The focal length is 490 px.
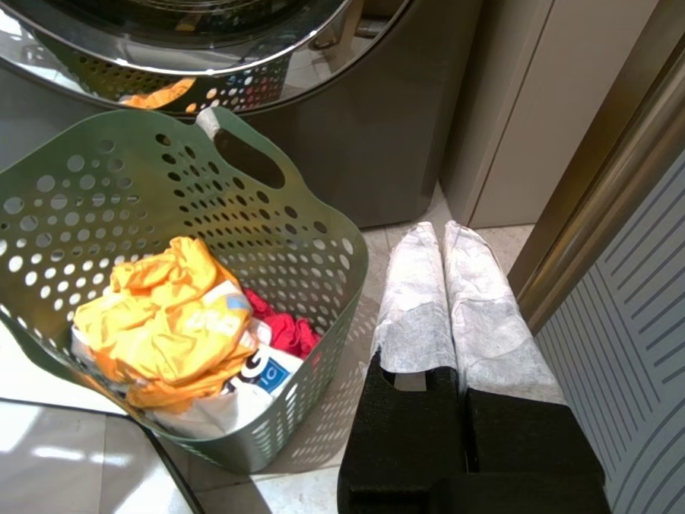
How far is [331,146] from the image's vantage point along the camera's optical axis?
71.3 centimetres

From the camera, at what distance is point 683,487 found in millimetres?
275

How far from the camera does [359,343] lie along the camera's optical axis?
30.77 inches

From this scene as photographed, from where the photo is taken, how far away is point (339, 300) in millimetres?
640

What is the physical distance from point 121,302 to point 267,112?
1.075ft

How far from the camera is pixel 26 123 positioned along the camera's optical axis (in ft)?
2.07

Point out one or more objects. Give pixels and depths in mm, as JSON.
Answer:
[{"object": "yellow garment", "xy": [162, 325], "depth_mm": 668}, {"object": "laundry basket", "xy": [139, 195], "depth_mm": 698}, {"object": "white printed shirt", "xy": [246, 396], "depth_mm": 655}]

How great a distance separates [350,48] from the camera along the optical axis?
0.57 m

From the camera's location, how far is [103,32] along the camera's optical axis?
1.778 feet

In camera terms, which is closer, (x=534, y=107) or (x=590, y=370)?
(x=590, y=370)

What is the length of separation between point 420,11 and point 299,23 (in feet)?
0.46

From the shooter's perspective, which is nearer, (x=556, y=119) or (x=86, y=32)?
(x=86, y=32)

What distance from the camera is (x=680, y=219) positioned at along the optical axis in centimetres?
26.5

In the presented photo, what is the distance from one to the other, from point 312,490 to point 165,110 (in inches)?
20.44

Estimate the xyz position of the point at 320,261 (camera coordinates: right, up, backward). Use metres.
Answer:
(-0.027, -0.007, -0.614)

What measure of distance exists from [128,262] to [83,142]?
18.7 cm

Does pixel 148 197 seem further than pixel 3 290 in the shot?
Yes

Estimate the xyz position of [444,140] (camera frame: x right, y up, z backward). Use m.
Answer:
(0.160, 0.183, -0.764)
